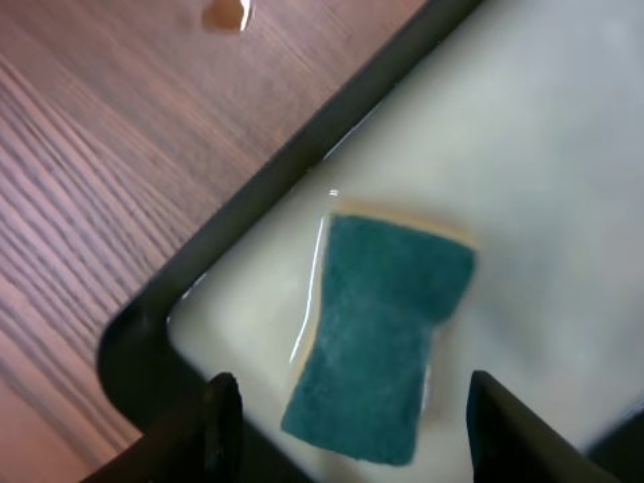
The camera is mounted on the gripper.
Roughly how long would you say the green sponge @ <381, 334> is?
Approximately 9.5 cm.
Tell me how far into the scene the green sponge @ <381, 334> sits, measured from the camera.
Approximately 15.7 cm.
